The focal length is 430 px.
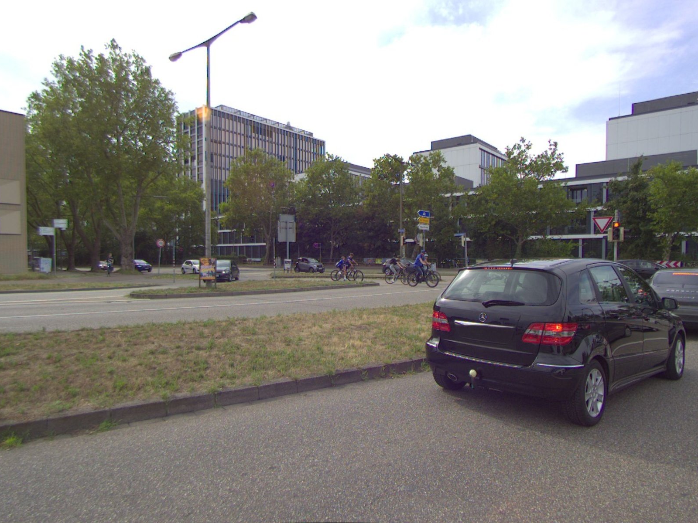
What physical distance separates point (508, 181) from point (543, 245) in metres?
7.34

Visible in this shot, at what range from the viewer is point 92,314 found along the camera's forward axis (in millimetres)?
8981

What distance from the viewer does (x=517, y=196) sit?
1708 inches

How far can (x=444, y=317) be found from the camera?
4.88m

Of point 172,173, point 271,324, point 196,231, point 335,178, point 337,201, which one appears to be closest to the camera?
point 271,324

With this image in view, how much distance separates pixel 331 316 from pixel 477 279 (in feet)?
12.4

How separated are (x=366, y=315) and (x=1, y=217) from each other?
44.9 meters

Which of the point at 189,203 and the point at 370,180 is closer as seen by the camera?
the point at 370,180

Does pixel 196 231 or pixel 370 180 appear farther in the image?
pixel 196 231

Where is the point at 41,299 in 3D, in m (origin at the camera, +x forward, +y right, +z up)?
(12.36, -9.11, -1.09)

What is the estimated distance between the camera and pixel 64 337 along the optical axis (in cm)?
568

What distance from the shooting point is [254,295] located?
47.9 ft

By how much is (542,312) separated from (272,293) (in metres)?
12.4

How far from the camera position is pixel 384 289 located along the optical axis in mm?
18101

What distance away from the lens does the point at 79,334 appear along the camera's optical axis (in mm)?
5810

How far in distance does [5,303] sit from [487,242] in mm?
42607

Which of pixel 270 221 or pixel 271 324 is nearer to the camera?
pixel 271 324

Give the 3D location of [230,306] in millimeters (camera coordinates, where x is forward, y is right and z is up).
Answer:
(10943, -3037, -1120)

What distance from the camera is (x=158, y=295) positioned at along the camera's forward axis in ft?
48.3

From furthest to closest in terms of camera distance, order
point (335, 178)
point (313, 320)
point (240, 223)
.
point (240, 223), point (335, 178), point (313, 320)

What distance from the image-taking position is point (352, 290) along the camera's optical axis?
57.5 feet

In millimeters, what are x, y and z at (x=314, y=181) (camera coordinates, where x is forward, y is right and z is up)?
(60657, -4952, 10850)

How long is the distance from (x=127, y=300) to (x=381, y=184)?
39333 millimetres
